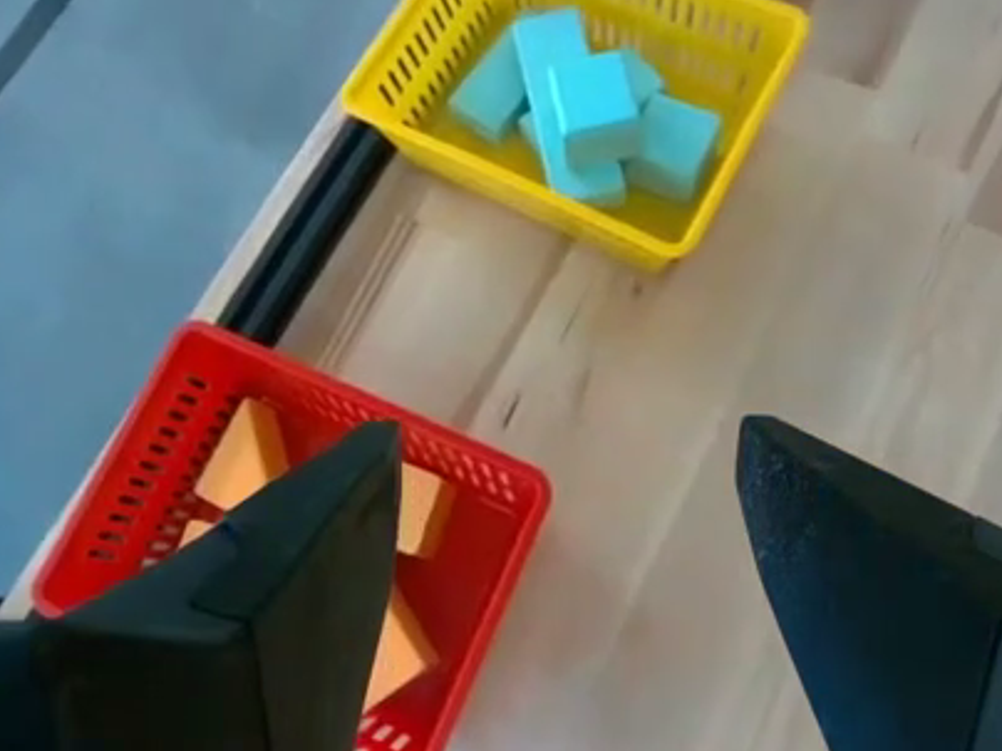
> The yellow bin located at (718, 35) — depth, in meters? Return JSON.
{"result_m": 0.328}
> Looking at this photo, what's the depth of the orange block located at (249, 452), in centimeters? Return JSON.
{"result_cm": 31.3}
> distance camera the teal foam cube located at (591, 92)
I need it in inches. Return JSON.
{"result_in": 11.9}
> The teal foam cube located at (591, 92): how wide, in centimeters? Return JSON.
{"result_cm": 2.8}
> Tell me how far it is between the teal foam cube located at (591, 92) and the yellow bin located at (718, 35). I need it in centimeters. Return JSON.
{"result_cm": 6.8}
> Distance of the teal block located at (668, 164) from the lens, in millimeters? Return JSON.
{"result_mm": 321}
